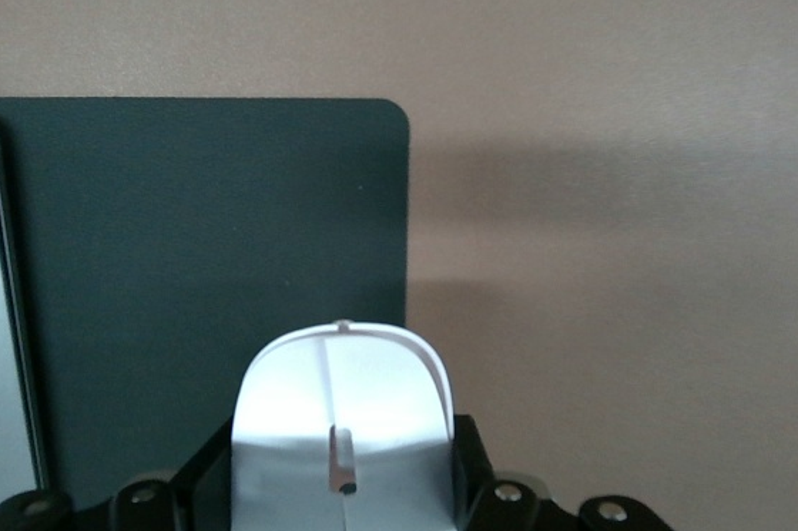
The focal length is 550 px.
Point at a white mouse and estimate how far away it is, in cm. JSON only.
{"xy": [342, 493], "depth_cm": 12.2}
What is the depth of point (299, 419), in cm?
12.5
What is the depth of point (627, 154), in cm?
20.8
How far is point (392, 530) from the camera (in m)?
0.123
